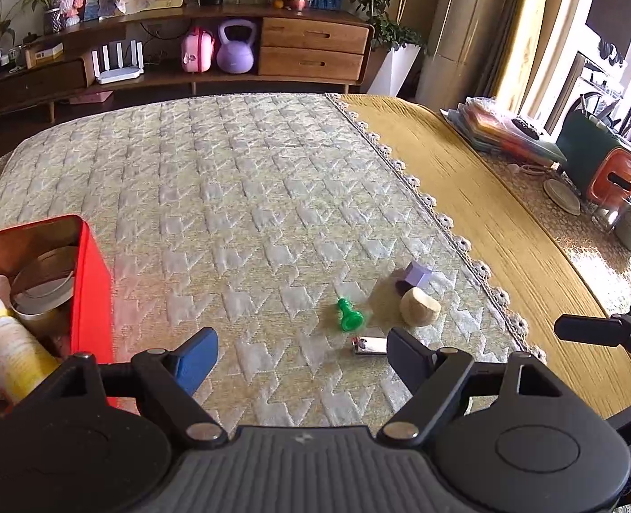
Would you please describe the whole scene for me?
A black gripper reaches over a table covered with a patterned, lace-edged cloth, where a few small objects lie near its right finger. A red box holding some items sits on the left, and assorted clutter is on the right. In the background there is a wooden cabinet with a purple kettlebell, a white router and other items, beside a plant in a white pot.
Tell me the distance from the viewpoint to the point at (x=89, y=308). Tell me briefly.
Roughly 17.2 cm from the viewpoint.
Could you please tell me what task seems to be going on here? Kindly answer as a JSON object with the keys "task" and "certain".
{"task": "possibly picking up or sorting small items on a table", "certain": false}
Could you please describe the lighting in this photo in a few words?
Bright daylight from the right
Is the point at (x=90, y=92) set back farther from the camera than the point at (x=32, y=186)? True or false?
True
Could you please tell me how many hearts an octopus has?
An octopus has three hearts.
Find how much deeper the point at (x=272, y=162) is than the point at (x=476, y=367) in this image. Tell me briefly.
28.5 cm behind.
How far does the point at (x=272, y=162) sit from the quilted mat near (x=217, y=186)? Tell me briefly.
Roughly 7.5 cm in a straight line.
